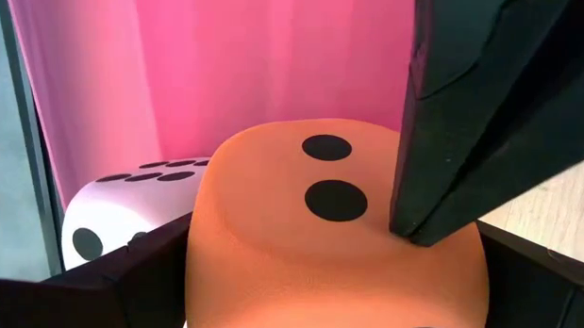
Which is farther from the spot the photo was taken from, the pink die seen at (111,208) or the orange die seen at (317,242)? The pink die
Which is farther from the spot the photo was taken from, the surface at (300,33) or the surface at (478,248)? The surface at (300,33)
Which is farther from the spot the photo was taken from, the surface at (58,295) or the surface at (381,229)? The surface at (381,229)
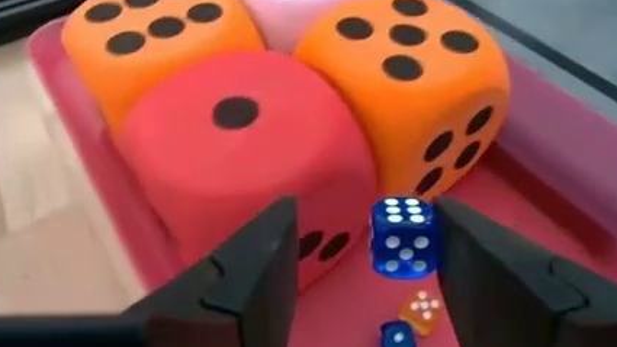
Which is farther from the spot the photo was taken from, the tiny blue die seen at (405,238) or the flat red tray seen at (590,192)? The flat red tray
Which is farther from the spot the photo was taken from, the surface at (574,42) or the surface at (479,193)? The surface at (574,42)
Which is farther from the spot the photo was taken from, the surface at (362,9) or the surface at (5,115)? The surface at (5,115)
